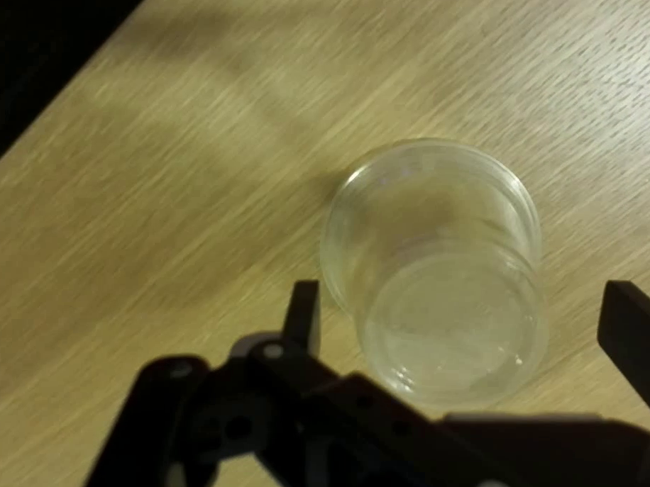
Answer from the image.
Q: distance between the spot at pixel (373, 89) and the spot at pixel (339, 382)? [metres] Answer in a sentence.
The spot at pixel (373, 89) and the spot at pixel (339, 382) are 0.145 metres apart.
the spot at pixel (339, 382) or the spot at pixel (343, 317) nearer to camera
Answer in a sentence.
Between the spot at pixel (339, 382) and the spot at pixel (343, 317), the one closer to the camera is the spot at pixel (339, 382).
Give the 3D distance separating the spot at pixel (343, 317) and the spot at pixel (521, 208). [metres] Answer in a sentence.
The spot at pixel (521, 208) lies at a distance from the spot at pixel (343, 317) of about 0.096 metres.
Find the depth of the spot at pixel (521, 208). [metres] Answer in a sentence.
The camera depth at the spot at pixel (521, 208) is 0.220 metres.
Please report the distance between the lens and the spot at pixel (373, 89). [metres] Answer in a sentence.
The distance between the lens and the spot at pixel (373, 89) is 0.211 metres.
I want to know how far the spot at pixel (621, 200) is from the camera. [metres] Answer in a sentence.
The distance from the camera to the spot at pixel (621, 200) is 0.219 metres.
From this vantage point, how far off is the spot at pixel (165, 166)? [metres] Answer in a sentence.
The depth of the spot at pixel (165, 166) is 0.227 metres.
